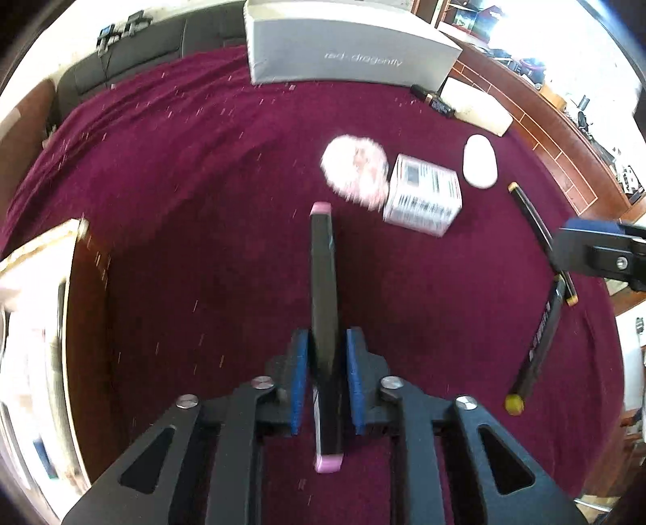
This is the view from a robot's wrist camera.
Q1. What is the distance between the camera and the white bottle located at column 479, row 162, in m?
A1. Approximately 0.179 m

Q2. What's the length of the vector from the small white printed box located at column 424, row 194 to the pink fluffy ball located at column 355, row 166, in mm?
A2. Approximately 50 mm

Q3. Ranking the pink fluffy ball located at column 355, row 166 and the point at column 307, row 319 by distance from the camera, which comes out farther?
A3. The pink fluffy ball located at column 355, row 166

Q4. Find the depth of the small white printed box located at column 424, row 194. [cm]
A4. Approximately 14.1 cm

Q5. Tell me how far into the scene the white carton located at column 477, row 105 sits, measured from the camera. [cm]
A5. Approximately 24.4 cm

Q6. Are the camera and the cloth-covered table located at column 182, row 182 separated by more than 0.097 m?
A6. Yes

